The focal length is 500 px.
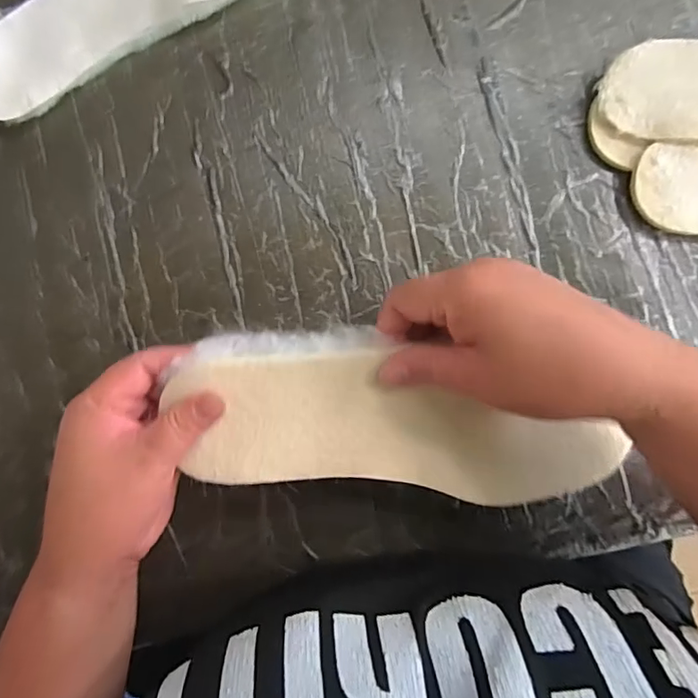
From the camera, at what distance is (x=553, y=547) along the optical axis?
356mm

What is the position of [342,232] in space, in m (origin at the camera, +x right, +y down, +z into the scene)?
(-0.007, -0.084, 0.344)

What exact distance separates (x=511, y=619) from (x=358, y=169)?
10.38 inches

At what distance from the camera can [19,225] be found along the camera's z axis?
0.323m

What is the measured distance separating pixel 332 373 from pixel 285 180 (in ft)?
0.491

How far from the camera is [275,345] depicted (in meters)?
0.276

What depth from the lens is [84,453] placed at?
0.245 metres

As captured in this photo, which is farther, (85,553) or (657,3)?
(657,3)

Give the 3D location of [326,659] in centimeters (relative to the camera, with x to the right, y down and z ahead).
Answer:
(-1.2, 12.3, 22.6)

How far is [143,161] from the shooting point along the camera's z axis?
330 millimetres

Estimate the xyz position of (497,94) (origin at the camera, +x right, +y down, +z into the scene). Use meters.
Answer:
(0.100, -0.179, 0.343)

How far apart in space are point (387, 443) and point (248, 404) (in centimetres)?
7.8

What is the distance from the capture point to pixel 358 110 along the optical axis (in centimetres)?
33.8

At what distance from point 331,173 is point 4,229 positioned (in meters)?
0.240

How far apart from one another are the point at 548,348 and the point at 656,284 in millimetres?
174

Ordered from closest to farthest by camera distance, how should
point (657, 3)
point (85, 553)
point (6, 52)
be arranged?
1. point (85, 553)
2. point (6, 52)
3. point (657, 3)

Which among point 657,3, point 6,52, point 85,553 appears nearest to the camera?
point 85,553

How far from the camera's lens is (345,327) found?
11.11 inches

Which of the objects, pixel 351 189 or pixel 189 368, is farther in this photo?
pixel 351 189

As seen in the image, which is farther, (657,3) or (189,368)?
(657,3)

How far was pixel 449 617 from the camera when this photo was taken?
0.242 m

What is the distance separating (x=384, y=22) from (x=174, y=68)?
15.5 centimetres

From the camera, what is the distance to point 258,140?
0.335m
